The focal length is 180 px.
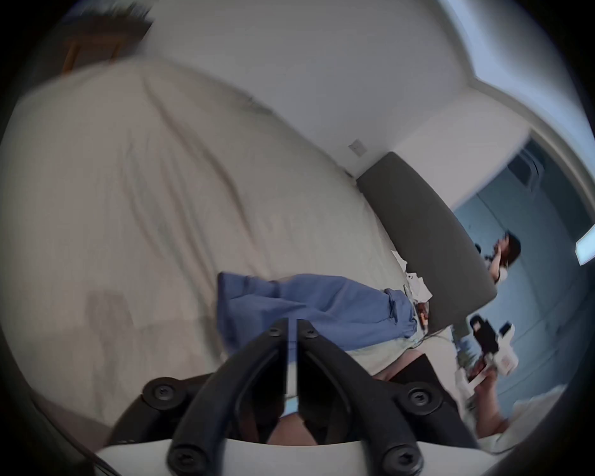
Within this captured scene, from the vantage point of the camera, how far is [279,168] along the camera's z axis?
436 millimetres

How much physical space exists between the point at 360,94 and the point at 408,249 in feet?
4.012

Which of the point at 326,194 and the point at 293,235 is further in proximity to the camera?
the point at 326,194

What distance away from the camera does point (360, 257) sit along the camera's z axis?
1.709ft

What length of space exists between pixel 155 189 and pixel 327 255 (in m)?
0.325

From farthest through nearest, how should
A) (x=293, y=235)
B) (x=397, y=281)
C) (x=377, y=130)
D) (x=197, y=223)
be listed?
(x=377, y=130)
(x=397, y=281)
(x=293, y=235)
(x=197, y=223)

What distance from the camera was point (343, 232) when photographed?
512mm

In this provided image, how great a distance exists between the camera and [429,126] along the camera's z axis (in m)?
1.224

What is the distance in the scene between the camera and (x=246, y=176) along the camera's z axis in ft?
1.017

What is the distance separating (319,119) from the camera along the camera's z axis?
1202 millimetres

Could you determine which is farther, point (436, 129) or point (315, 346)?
point (436, 129)

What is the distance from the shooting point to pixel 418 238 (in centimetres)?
110.0

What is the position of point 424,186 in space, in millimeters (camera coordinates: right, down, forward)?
(996, -409, 1160)

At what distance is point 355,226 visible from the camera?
0.645 m

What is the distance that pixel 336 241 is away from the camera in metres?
0.440

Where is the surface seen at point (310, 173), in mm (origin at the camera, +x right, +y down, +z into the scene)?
(42, -217, 586)

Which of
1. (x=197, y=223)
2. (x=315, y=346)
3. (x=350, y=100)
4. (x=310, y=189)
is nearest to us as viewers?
(x=315, y=346)

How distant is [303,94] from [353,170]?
881mm

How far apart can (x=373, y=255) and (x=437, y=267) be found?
27.33 inches

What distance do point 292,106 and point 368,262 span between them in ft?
3.940

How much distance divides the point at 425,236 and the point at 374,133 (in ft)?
3.169

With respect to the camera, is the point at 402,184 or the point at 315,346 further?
the point at 402,184

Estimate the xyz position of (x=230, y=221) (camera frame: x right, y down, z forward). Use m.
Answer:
(-0.089, -0.022, 0.229)
